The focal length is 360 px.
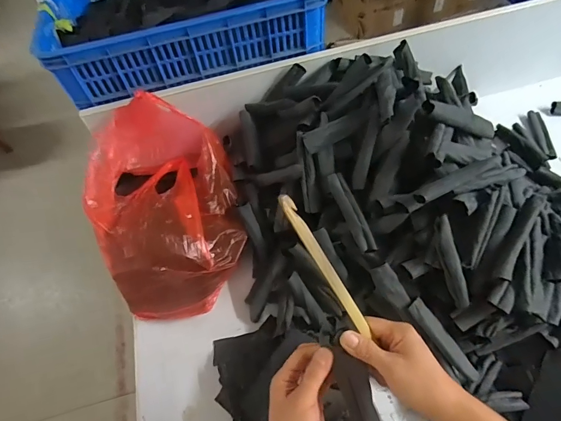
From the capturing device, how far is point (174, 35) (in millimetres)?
728

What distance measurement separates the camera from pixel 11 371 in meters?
1.688

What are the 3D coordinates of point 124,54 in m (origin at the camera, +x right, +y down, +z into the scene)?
(-0.313, -0.311, 0.728)

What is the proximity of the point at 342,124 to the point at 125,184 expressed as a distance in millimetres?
555

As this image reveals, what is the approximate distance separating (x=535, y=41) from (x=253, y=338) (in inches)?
61.16

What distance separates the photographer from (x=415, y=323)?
0.611 meters

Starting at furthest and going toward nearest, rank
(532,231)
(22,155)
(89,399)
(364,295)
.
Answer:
(22,155)
(89,399)
(364,295)
(532,231)

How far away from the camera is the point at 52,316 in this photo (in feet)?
5.837

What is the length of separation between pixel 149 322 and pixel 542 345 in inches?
28.53

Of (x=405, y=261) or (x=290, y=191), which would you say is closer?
(x=405, y=261)

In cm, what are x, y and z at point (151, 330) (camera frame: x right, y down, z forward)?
(-26.4, 24.6, 74.4)

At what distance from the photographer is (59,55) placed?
27.10 inches

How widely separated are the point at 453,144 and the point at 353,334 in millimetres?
390

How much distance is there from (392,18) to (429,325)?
2.375 meters

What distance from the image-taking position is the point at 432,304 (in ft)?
2.094

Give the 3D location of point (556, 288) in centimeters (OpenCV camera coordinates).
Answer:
(44.2, 12.5, 58.4)

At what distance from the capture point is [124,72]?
29.92 inches

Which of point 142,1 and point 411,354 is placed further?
point 142,1

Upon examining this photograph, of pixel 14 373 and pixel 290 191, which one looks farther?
pixel 14 373

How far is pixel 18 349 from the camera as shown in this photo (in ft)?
5.650

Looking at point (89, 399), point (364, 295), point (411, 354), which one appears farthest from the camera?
point (89, 399)

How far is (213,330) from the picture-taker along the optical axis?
73.6cm

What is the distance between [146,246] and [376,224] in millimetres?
408
